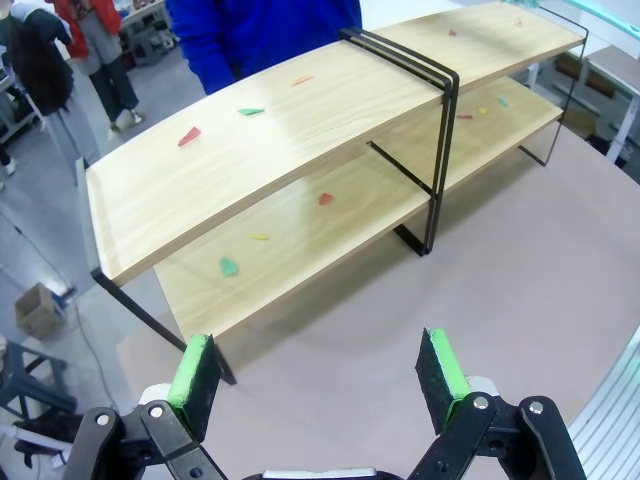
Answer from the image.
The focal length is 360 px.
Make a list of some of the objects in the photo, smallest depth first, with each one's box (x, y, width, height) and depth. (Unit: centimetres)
1. green paper scrap: [220, 257, 19, 21], 49.2 cm
2. cardboard box: [15, 283, 51, 57], 148.6 cm
3. cardboard box: [564, 107, 32, 32], 170.2 cm
4. dark plastic stool: [130, 27, 36, 39], 330.1 cm

